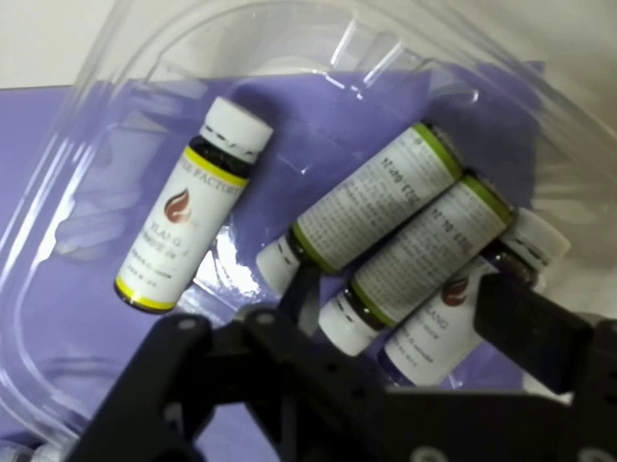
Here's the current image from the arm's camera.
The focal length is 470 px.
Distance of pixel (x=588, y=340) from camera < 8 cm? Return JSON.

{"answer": false}

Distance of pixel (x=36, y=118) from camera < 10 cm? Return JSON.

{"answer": false}

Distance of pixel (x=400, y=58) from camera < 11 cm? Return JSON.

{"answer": false}

